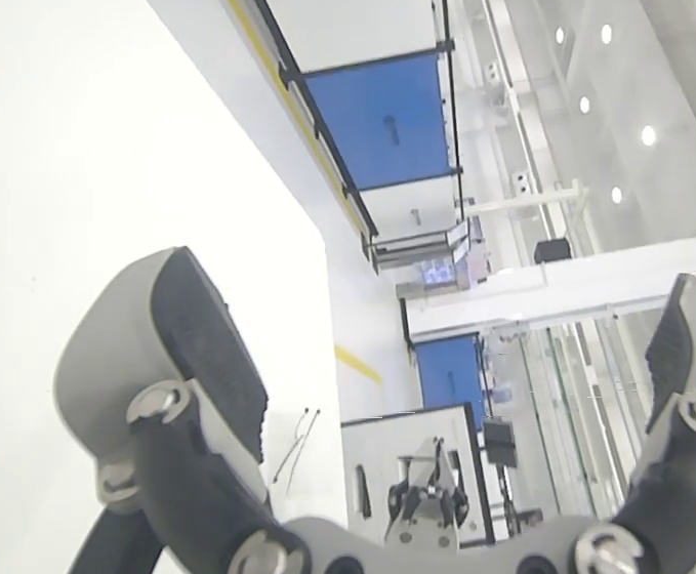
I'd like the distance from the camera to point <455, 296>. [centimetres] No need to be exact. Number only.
361

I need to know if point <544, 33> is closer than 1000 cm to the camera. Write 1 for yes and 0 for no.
1

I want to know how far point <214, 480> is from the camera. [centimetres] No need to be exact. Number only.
8

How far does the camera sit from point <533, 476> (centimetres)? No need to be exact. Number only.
432

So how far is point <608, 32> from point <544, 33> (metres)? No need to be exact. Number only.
0.93

